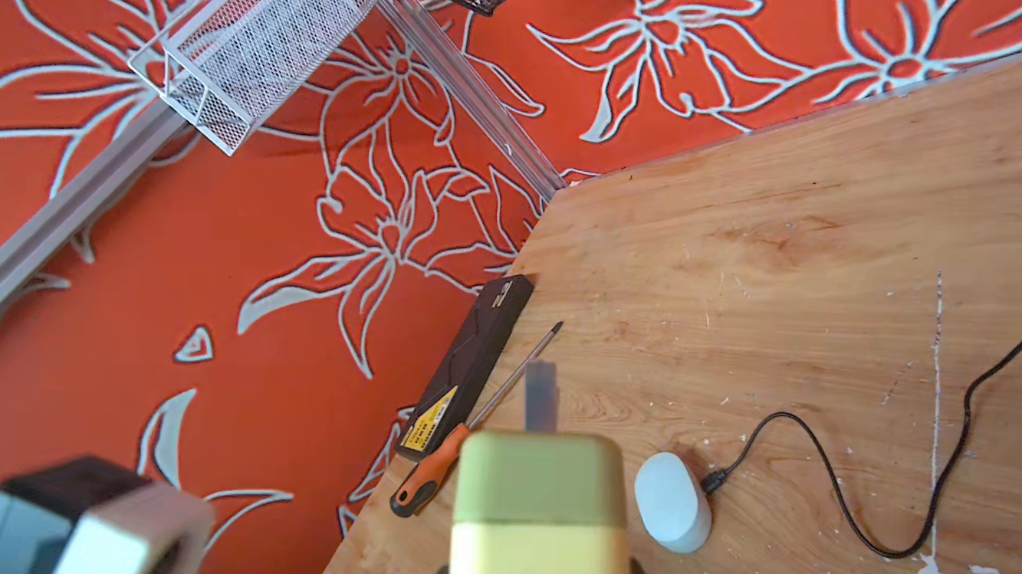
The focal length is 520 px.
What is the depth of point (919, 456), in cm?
27.4
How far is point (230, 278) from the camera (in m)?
0.60
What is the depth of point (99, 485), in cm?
16.0
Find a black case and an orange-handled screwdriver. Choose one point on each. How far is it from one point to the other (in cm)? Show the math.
Black case: pixel (466, 367), depth: about 62.6 cm
Orange-handled screwdriver: pixel (425, 478), depth: about 54.5 cm
Difference in the image plane: about 10.4 cm
Depth difference = 62.6 - 54.5 = 8.1 cm
Straight-line distance = sqrt(difference in the image plane^2 + depth difference^2) = sqrt(10.4^2 + 8.1^2) = 13.2 cm
